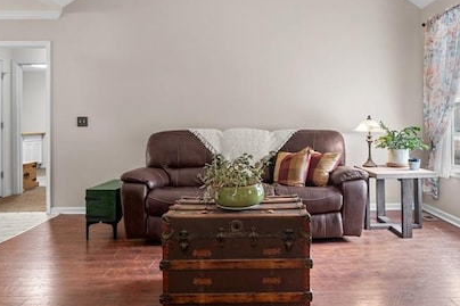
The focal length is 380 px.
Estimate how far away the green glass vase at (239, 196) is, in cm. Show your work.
Opposite edges: (214, 200), (264, 195)
True span ≈ 30.2 cm
Apparent span = sqrt((264 - 214)^2 + (200 - 195)^2) = 50 px
Depth = focal length * true span / apparent span = 380 * 30.2 / 50 = 229.5 cm
